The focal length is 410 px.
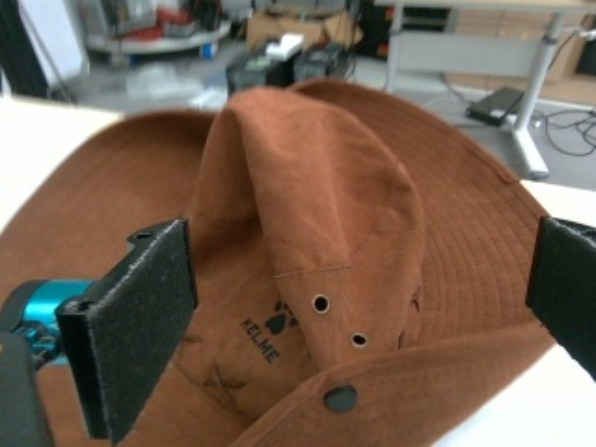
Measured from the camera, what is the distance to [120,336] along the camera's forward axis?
0.226 feet

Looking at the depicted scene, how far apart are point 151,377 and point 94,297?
2.3cm

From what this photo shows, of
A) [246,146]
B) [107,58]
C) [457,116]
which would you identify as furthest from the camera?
[107,58]

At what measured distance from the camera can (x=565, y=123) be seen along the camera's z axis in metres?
2.053

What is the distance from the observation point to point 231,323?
0.211 m

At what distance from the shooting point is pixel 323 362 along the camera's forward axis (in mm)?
154

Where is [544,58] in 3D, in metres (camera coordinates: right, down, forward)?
(1.020, -0.682, 1.611)

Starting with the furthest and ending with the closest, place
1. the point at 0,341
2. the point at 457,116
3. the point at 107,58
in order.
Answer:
1. the point at 107,58
2. the point at 457,116
3. the point at 0,341

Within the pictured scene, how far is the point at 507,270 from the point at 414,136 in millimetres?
140

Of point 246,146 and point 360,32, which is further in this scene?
point 360,32

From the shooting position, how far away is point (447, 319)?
23.2 cm

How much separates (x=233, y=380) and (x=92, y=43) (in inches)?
127.61

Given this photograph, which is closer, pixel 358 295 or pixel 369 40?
pixel 358 295

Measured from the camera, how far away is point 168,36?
9.476 ft

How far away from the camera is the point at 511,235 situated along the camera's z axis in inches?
10.35

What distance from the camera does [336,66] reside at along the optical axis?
1782mm

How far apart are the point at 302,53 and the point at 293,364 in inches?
70.12

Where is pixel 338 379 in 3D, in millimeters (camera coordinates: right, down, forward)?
(15, 58, 149)

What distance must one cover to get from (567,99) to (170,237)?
8.935 ft

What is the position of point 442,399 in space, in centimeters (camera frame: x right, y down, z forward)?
(5.5, 6.7, 15.0)

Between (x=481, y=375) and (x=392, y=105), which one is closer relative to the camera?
(x=481, y=375)

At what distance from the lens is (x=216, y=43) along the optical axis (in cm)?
310.9

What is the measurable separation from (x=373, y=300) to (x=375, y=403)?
0.046m
